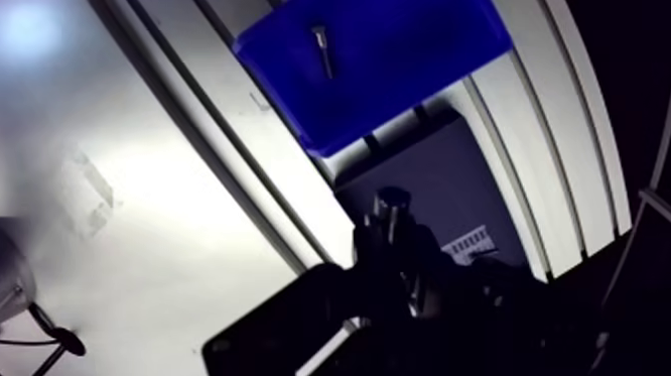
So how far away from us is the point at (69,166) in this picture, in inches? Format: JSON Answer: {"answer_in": 13.1}
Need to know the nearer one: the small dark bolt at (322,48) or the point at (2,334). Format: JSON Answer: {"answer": "small dark bolt at (322,48)"}
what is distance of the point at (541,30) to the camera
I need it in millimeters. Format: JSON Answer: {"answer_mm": 285}
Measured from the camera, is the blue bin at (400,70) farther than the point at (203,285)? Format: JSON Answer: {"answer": false}
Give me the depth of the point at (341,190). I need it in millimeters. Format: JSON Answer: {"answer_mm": 333}
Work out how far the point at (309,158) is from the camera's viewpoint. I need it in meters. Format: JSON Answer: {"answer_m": 0.342}
